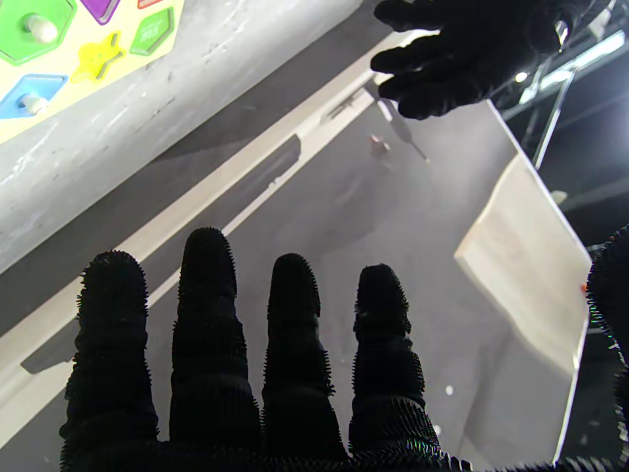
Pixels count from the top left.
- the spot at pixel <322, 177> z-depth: 77 cm
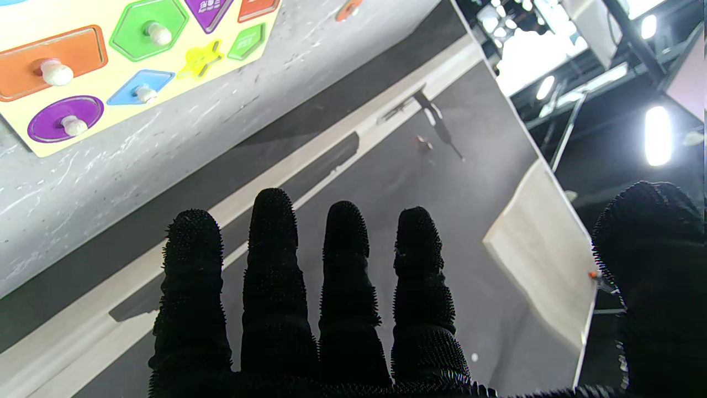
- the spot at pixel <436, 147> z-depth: 91 cm
